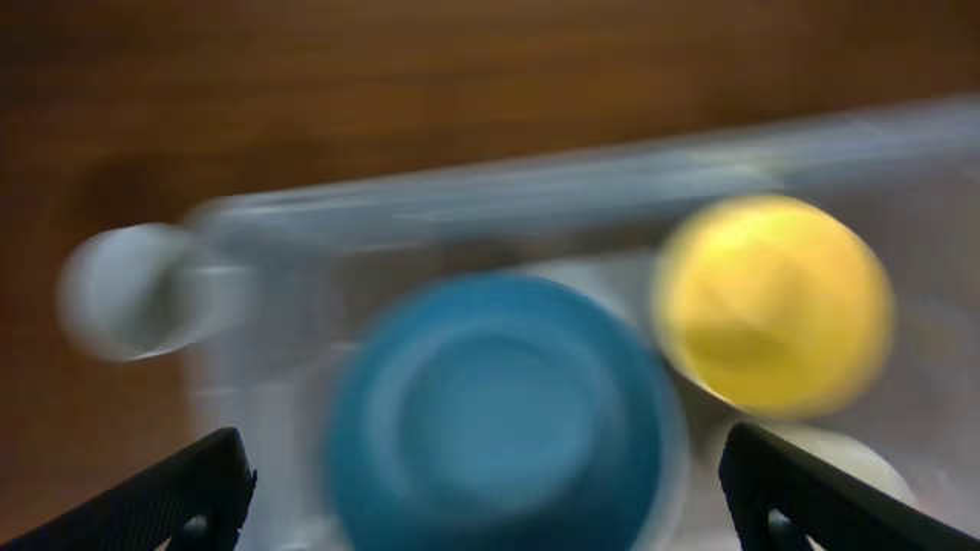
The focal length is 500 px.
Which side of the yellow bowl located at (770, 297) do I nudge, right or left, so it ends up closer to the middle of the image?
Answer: right
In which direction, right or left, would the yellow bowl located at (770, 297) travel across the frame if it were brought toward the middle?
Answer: left
